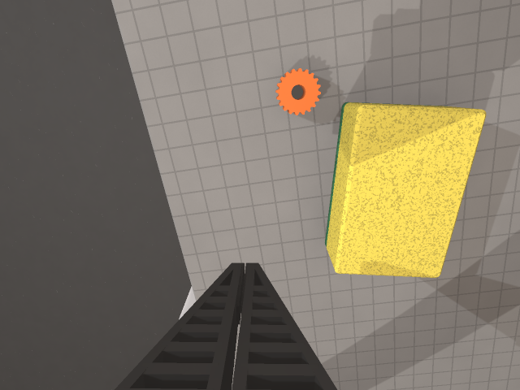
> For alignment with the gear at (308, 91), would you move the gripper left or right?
right
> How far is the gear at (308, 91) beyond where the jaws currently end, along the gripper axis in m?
around 0.083 m
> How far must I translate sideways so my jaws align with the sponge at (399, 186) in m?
0.092 m to the right
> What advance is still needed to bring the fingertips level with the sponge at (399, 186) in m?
around 0.058 m
